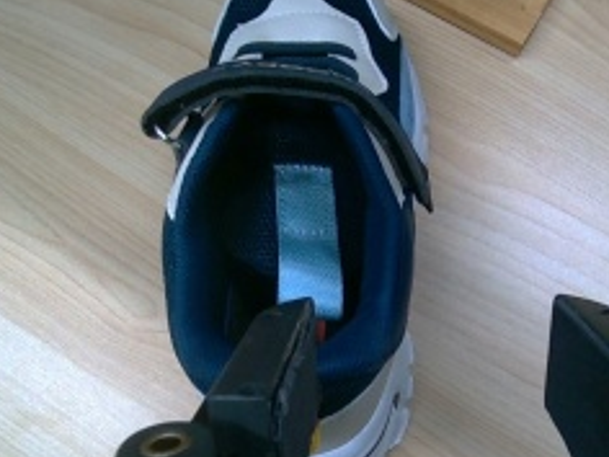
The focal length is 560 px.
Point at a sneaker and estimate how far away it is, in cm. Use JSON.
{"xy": [298, 120], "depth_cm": 19.5}
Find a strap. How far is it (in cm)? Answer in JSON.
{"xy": [241, 78], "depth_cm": 15.2}
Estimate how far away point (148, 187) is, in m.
0.248
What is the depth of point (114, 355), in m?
0.232
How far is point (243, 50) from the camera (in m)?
0.199
